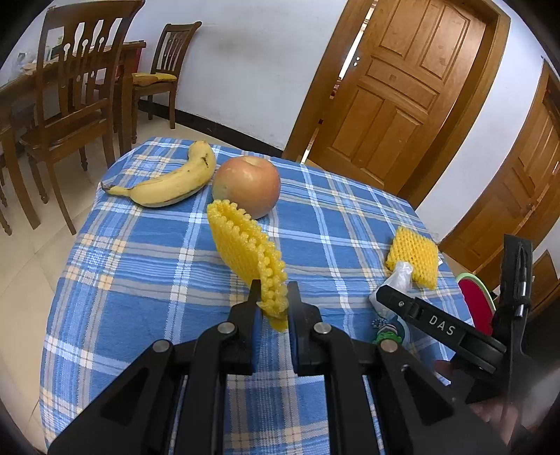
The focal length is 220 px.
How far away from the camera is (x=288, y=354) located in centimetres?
14.6

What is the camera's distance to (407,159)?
1265mm

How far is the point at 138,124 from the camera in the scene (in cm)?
137.8

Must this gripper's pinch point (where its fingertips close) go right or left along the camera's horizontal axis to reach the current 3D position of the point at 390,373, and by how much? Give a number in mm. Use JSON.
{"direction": "right", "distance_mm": 35}

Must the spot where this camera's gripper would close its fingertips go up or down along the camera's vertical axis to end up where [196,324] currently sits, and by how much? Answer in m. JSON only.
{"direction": "down", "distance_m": 0.033}

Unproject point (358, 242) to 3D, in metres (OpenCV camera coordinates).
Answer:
(0.108, 0.014, 0.273)

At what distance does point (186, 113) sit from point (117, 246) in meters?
1.741

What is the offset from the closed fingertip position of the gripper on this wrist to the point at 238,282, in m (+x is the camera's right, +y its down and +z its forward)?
(-0.033, 0.008, 0.045)

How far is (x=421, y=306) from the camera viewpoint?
12.3cm

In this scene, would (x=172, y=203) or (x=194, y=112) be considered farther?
(x=194, y=112)

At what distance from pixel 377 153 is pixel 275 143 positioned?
74.5 centimetres

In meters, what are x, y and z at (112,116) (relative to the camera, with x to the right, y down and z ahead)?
(-0.700, -0.490, 0.609)

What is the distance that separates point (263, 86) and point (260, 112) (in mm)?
184

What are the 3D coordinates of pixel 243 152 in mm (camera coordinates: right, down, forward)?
(-56, -130, 333)

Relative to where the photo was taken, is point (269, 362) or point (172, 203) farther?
point (172, 203)

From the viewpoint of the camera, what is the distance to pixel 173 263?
0.166 meters

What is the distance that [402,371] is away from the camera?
1.98 inches

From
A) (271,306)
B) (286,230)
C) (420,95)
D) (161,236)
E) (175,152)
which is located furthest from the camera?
(420,95)

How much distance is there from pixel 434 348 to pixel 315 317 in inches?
9.10

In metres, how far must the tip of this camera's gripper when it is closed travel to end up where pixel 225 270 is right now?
0.066

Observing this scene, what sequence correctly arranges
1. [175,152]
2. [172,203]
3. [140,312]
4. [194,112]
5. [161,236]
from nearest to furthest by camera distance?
[140,312], [161,236], [172,203], [175,152], [194,112]

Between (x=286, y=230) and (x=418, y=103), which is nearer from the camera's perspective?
(x=286, y=230)

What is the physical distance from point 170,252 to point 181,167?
93 millimetres

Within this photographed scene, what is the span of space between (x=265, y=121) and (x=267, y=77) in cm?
31.3

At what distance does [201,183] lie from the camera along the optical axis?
218 millimetres

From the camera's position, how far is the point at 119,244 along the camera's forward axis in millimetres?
156

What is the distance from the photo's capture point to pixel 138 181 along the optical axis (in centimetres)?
21.4
